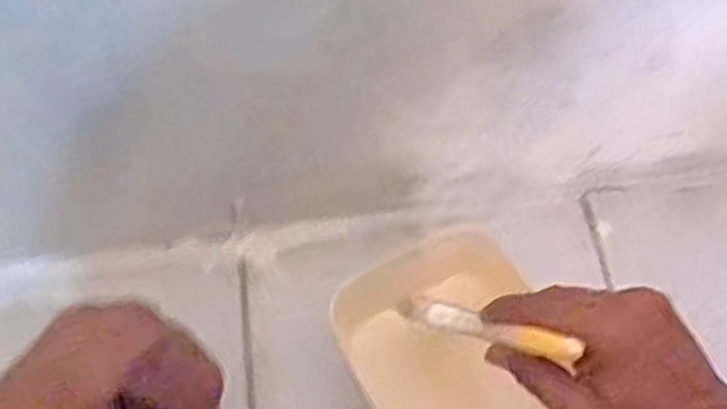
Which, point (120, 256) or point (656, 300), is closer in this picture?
point (656, 300)

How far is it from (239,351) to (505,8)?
1.073 ft

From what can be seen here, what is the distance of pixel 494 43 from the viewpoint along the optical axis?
510mm

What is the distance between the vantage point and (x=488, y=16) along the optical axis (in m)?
0.495

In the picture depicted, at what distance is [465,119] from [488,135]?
0.030 meters

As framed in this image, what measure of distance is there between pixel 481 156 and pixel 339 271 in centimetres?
14.8

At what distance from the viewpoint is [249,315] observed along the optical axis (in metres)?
0.637

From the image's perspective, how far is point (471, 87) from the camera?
544 millimetres

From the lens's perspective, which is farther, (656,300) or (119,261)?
(119,261)

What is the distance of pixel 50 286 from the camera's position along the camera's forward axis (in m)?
0.631

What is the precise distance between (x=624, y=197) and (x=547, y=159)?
0.084 metres

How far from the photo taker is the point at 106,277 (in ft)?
2.122

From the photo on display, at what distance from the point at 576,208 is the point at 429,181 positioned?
126mm

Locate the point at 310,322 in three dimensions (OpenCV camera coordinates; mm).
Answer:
(-42, 92, 628)

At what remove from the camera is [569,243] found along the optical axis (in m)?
0.655

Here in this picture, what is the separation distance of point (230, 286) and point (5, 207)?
0.596 ft

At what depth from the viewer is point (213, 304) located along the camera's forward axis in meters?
0.648

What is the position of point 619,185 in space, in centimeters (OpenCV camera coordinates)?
(21.0, -1.6, 65.3)

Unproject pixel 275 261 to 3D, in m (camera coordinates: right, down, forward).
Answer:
(-0.071, 0.046, 0.646)

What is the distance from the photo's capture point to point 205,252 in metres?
0.665

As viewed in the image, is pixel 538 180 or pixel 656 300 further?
pixel 538 180
